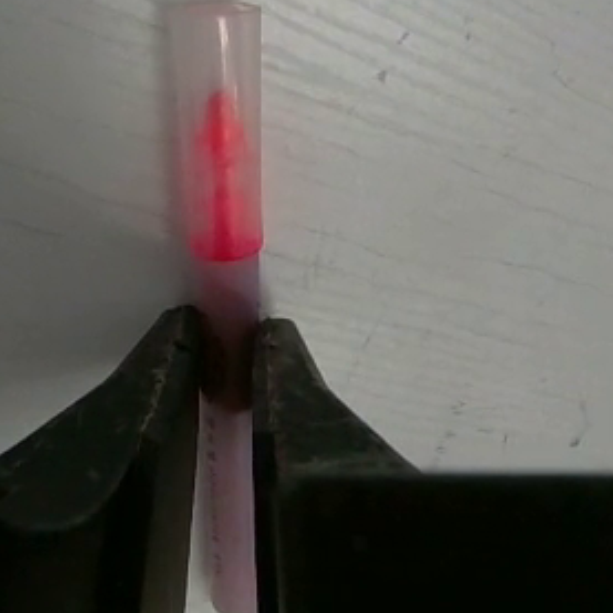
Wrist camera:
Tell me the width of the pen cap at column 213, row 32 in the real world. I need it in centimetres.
Around 1.2 cm
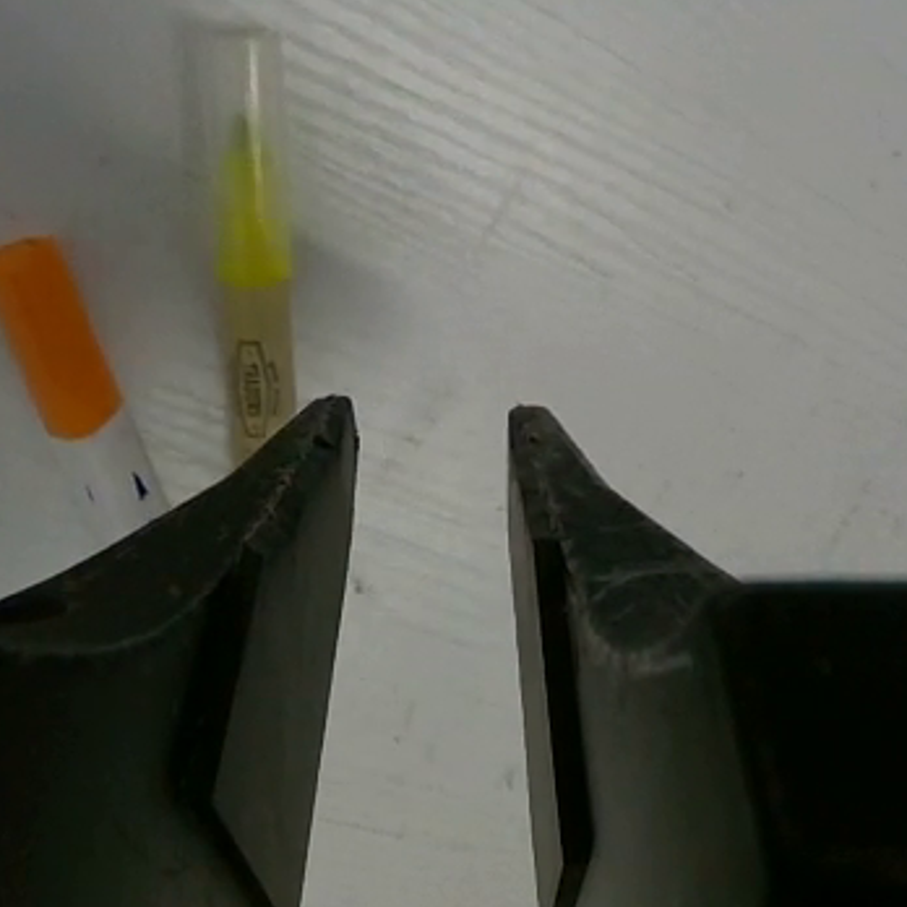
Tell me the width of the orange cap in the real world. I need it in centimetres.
Around 1.2 cm
